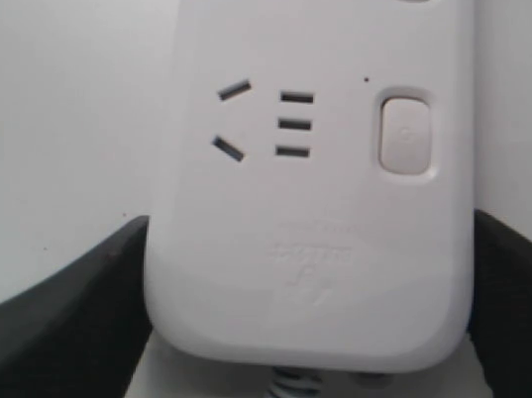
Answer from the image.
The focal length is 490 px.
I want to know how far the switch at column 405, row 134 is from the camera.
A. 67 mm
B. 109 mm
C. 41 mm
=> B.
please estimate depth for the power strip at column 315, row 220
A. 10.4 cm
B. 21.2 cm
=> A.
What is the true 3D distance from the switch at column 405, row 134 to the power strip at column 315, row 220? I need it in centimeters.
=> 2.8 cm.
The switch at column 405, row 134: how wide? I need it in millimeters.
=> 12 mm.
